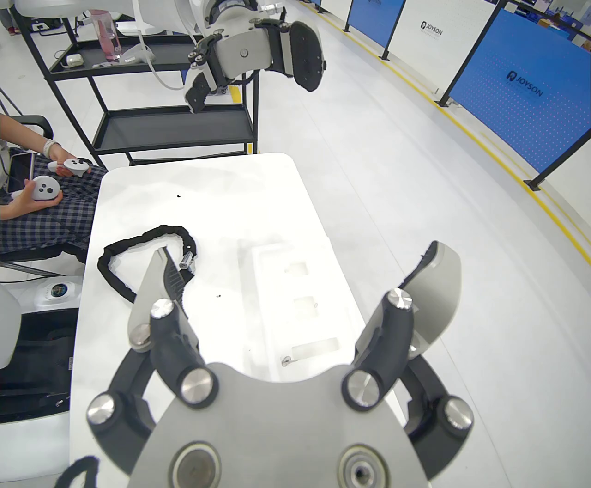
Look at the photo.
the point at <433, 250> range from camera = 8.9 centimetres.
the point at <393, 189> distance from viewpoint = 155.8 centimetres.
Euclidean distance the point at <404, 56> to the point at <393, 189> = 254.1 centimetres.
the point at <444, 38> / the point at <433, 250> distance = 349.0 centimetres.
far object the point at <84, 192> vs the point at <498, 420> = The point at <498, 420>.
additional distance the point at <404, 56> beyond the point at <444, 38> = 56.8 centimetres.
